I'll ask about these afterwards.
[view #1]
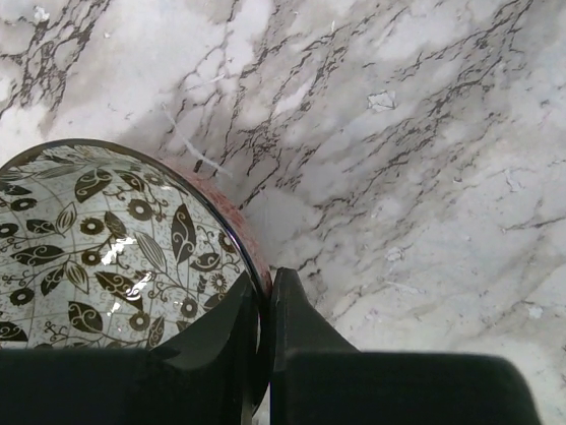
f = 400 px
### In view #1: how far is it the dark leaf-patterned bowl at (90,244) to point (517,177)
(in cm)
Roughly 18.6 centimeters.

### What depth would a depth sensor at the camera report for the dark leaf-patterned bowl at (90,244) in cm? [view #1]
About 17.4 centimeters from the camera.

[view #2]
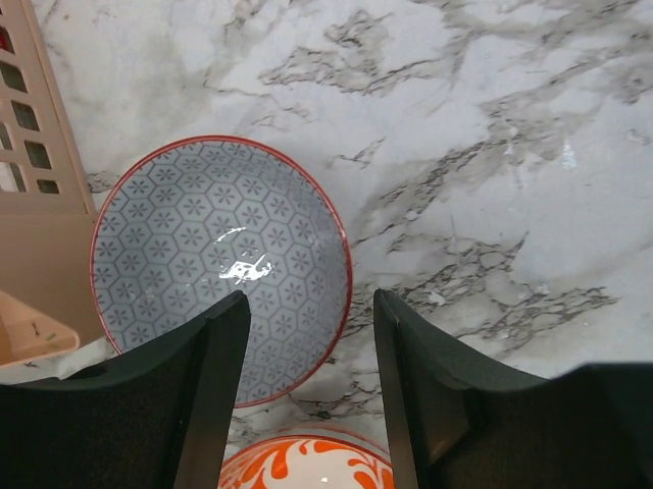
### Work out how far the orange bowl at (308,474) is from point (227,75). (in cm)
Estimated: 22.5 centimeters.

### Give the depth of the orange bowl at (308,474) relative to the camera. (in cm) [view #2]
Roughly 22.0 centimeters.

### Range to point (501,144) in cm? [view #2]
Its depth is about 20.5 centimeters.

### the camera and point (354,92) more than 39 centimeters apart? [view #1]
Nope

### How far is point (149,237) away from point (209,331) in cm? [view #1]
approx 10.0 centimeters

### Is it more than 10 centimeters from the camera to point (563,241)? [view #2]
Yep

